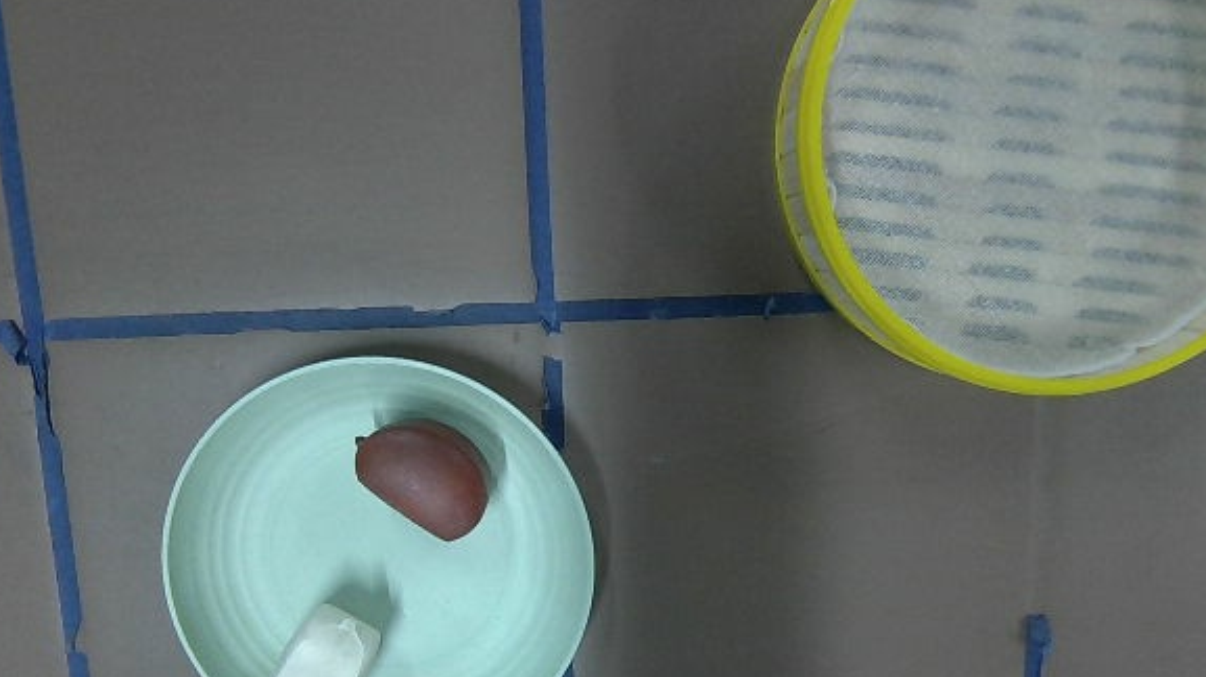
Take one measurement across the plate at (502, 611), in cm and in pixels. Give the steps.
Real size ≈ 20.0 cm
Edge pixels: (164, 543), (595, 579)
Size in pixels = √((595 − 164)² + (579 − 543)²) = 433 px
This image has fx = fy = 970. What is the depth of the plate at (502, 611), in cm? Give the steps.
Depth = focal length × real size ÷ size in pixels = 970 × 20.0 ÷ 433 = 44.8 cm
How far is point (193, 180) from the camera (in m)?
0.446
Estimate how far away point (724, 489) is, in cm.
47.8
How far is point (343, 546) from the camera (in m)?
0.475
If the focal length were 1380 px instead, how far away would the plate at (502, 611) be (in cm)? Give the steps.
Depth = focal length × real size ÷ size in pixels = 1380 × 20.0 ÷ 433 = 63.7 cm
